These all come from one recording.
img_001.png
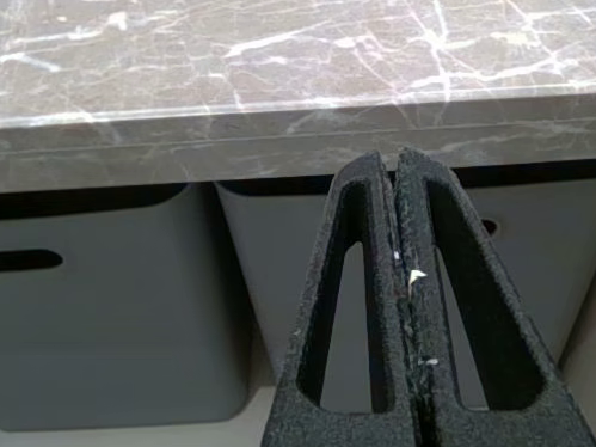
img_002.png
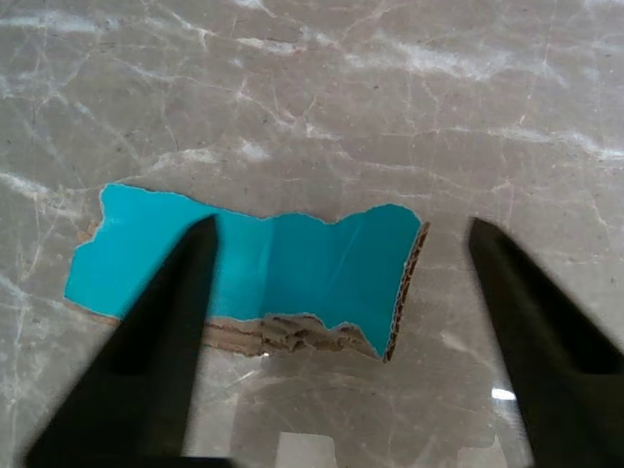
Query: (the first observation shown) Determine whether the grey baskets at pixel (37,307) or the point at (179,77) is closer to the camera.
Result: the point at (179,77)
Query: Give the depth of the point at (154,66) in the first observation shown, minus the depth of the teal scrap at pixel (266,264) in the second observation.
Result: 160 mm
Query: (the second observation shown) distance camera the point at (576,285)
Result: 145 mm
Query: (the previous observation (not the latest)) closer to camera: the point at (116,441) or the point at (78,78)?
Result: the point at (78,78)
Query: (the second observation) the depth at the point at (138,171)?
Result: 163 mm
